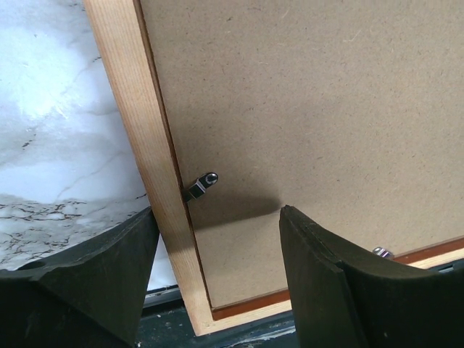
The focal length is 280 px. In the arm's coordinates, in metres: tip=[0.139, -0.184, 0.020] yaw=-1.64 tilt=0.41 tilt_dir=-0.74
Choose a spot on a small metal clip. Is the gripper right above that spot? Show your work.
Small metal clip: pixel (206, 180)
Spot straight below the gripper: (219, 207)
Offset right in the image: about -0.006 m
Offset up in the image: about 0.018 m
Image right, in the arm's axes = (cos(yaw), sin(yaw)) = (cos(-1.64), sin(-1.64)) = (-0.069, -0.998)
Image up, in the arm's axes = (-sin(yaw), cos(yaw)) = (0.998, -0.069)
Move = offset right * image right + offset up * image up = -0.006 * (-0.069, -0.998) + 0.018 * (0.998, -0.069) = (0.018, 0.005) m
Goal = tip + move = (0.139, -0.184) + (0.018, 0.005) = (0.157, -0.179) m
Length of the move = sqrt(0.018^2 + 0.005^2) = 0.019 m
Lined up (within 0.02 m)? 0.019 < 0.02, so yes
